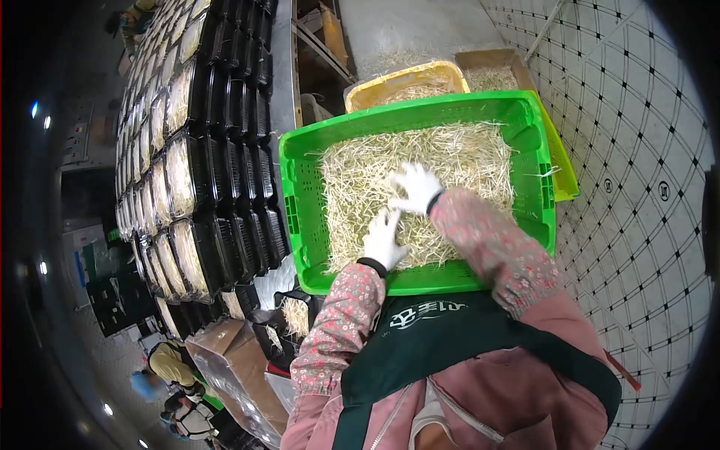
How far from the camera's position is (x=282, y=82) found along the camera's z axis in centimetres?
57.8

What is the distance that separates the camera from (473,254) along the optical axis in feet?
1.162

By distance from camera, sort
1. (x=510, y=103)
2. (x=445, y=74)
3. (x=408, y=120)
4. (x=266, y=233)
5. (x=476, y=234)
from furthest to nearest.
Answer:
(x=445, y=74) → (x=266, y=233) → (x=408, y=120) → (x=510, y=103) → (x=476, y=234)

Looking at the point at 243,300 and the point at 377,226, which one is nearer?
the point at 377,226

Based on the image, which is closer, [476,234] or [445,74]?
[476,234]

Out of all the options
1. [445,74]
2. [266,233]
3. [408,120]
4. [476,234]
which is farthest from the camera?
[445,74]

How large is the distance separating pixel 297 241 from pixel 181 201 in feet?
0.958

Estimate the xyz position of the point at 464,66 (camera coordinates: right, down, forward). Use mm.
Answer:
(540, -882, 1002)

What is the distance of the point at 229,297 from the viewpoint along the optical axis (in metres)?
0.691

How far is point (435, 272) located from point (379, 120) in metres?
0.381

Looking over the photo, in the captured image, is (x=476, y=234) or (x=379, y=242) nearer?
(x=476, y=234)

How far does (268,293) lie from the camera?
708 mm

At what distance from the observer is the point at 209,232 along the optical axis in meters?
0.418

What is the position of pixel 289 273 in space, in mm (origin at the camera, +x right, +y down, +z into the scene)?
(-244, 156, 670)

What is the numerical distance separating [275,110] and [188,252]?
1.550 feet

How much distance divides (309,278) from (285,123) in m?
0.435

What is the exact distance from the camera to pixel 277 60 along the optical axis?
573 millimetres

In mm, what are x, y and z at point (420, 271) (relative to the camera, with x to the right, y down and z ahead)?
(127, 121, 555)

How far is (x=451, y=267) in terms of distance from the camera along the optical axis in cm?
54.4

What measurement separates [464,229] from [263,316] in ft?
2.459

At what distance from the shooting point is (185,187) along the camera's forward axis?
35.5 cm

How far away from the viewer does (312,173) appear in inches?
23.55

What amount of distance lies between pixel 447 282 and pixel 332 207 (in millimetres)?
364
